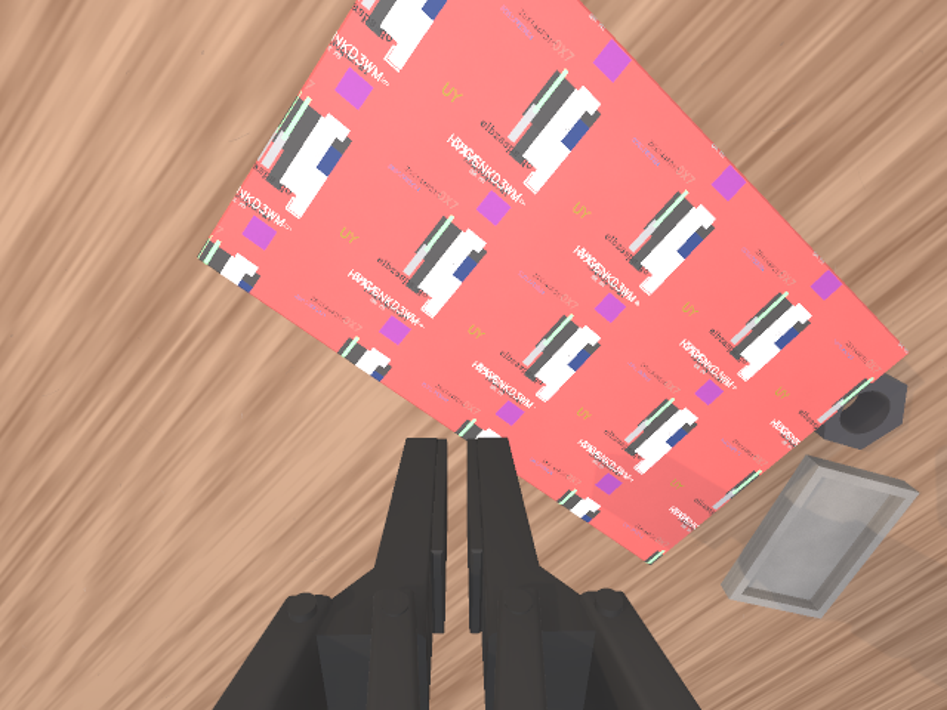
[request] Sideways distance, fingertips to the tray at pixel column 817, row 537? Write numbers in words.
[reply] Twenty-one centimetres to the right.
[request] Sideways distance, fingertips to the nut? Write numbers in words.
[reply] Twenty-one centimetres to the right.
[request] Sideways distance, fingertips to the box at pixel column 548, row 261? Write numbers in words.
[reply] Three centimetres to the right.
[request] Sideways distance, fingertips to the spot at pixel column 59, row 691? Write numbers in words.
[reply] Twenty-seven centimetres to the left.
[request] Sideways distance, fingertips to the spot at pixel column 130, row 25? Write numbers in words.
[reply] Twelve centimetres to the left.
